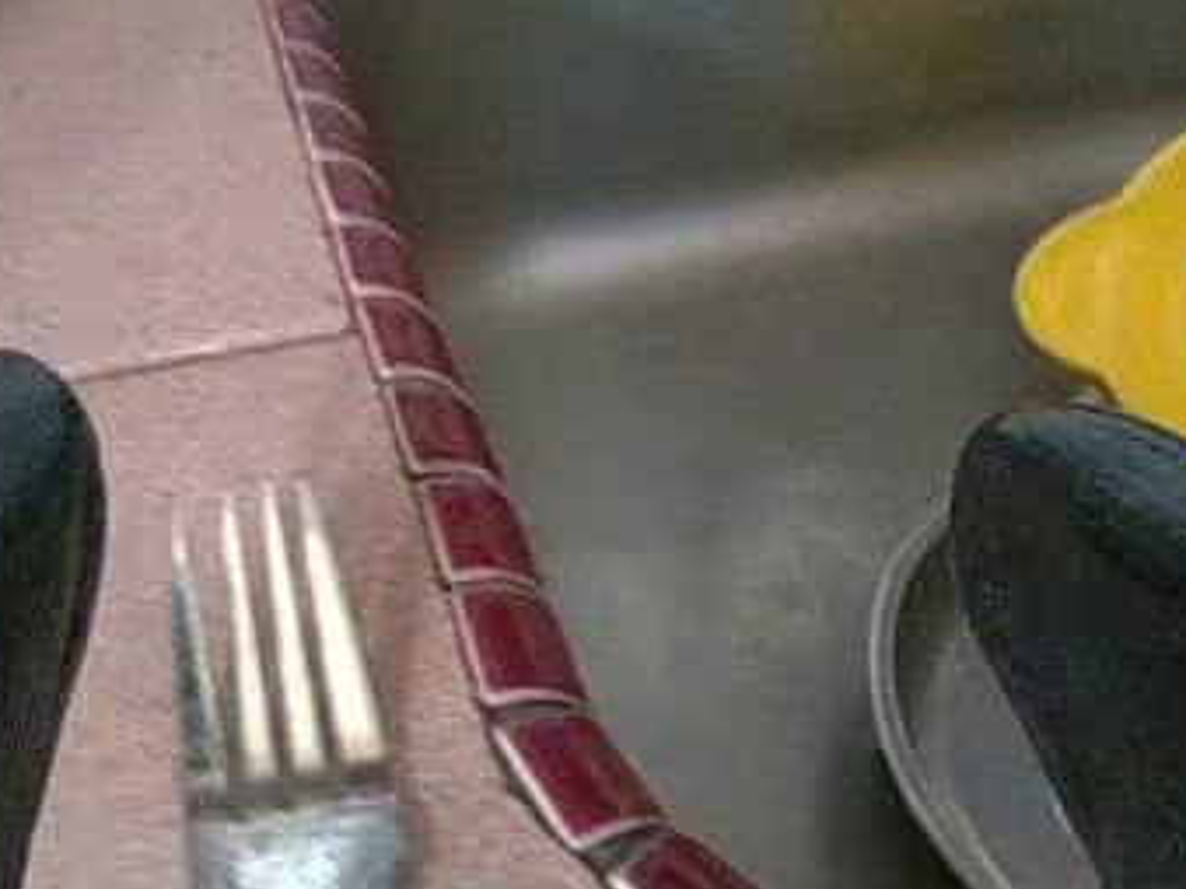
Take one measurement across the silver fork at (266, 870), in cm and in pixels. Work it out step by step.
Actual span: about 2.4 cm
Endpoints: (190, 876), (403, 861)
Span in pixels = sqrt((403 - 190)^2 + (876 - 861)^2) = 214 px
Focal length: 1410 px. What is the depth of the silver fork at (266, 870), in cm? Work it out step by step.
Depth = focal length * actual span / span in pixels = 1410 * 2.4 / 214 = 15.8 cm
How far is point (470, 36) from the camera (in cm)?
38.0
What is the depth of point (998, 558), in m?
0.099
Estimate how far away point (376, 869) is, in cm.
16.1
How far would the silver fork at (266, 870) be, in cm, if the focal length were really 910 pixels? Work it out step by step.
Depth = focal length * actual span / span in pixels = 910 * 2.4 / 214 = 10.2 cm
